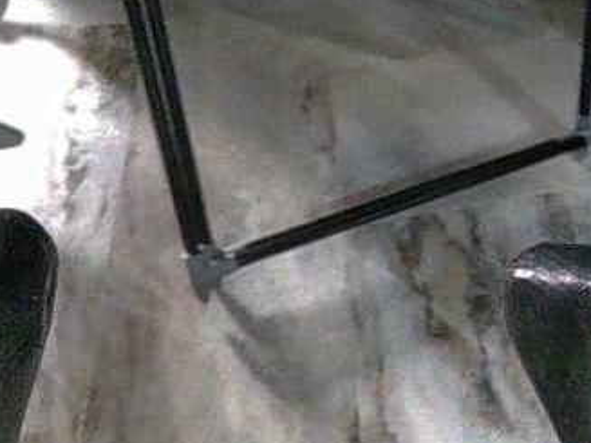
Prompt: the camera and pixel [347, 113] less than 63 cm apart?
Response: No.

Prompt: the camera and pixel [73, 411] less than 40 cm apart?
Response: No.

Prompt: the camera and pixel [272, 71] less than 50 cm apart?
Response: No.

